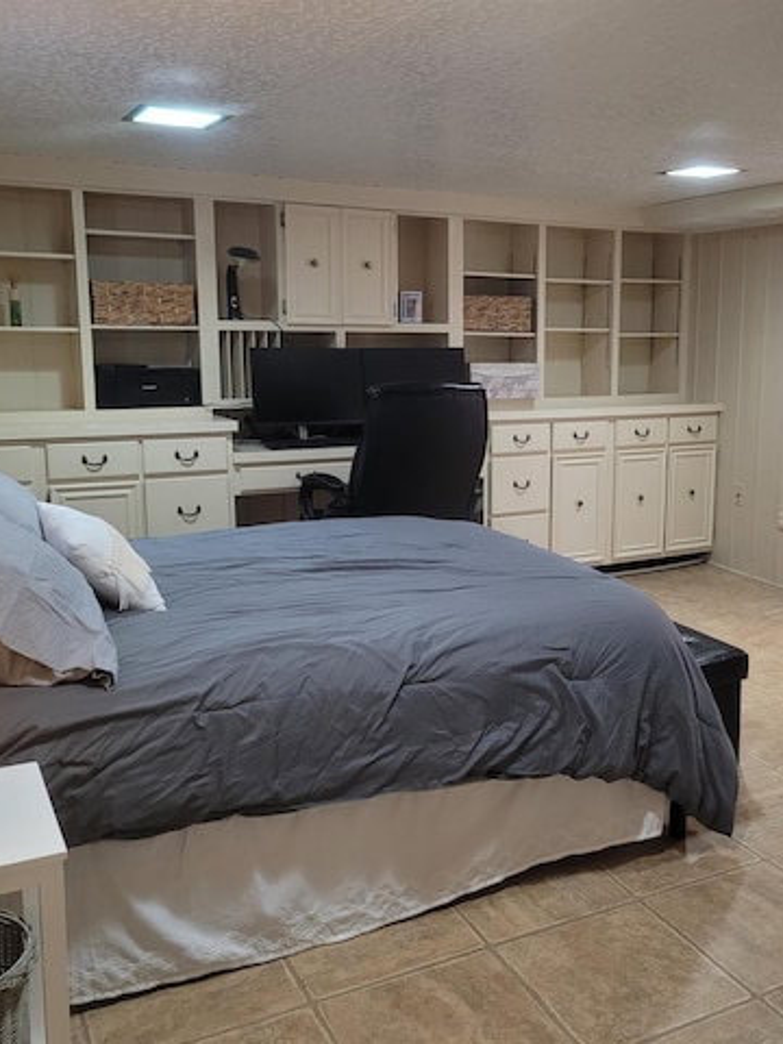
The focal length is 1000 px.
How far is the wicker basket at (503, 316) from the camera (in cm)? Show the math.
Endpoints: (463, 314), (533, 314)
True span: about 37.9 cm
Span in the image = 533 - 463 = 70 px
Distance = focal length * true span / span in the image = 1000 * 37.9 / 70 = 541.4 cm
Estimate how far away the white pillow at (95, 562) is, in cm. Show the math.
Endpoints: (50, 502), (151, 610)
True span: about 36.6 cm
Span in the image = sqrt((151 - 50)^2 + (610 - 502)^2) = 148 px
Distance = focal length * true span / span in the image = 1000 * 36.6 / 148 = 247.3 cm
